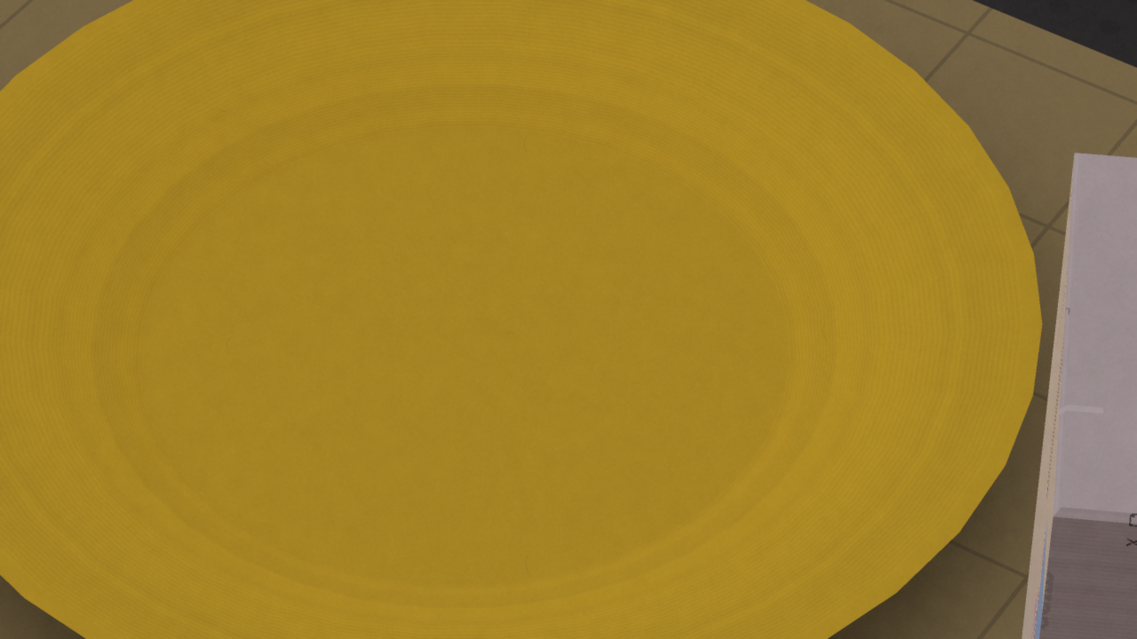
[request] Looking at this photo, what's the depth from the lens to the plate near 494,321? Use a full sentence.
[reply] From the lens, the plate near 494,321 is about 76.8 cm away.
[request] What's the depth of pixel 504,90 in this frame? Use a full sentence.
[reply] Pixel 504,90 has a depth from the camera of 80.6 cm.
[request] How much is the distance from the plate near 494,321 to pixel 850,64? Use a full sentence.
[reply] The Euclidean distance from the plate near 494,321 to pixel 850,64 measures 8.3 cm.
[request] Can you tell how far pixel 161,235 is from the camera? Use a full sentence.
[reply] As far as I can tell, pixel 161,235 is 78.1 cm from the camera.
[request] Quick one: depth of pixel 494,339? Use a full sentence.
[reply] As far as I can tell, pixel 494,339 is 76.5 cm from the camera.
